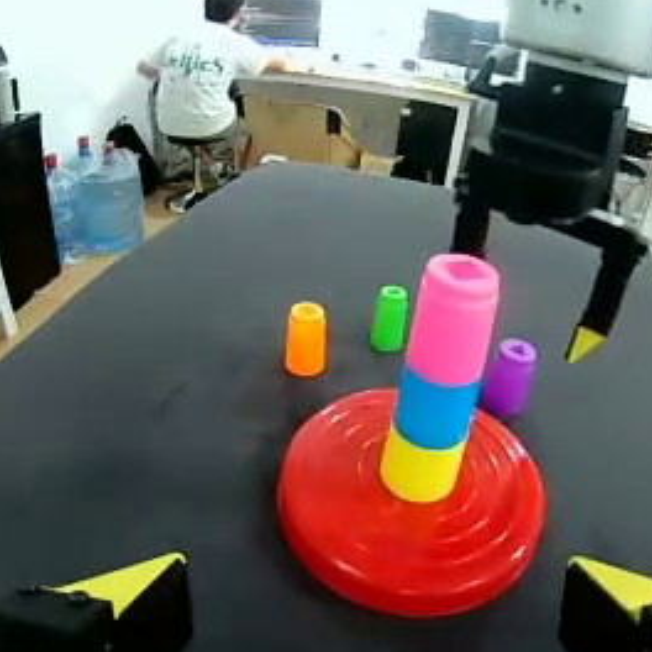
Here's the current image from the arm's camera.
the depth move for the pink cylinder at (458, 300) to reach the green cylinder at (391, 300), relative to the camera, is farther
Horizontal move in the image needed to bring the green cylinder at (391, 300) to the purple cylinder at (507, 386): right.
Along the camera's depth axis, the pink cylinder at (458, 300) relative to the purple cylinder at (507, 386) is closer.
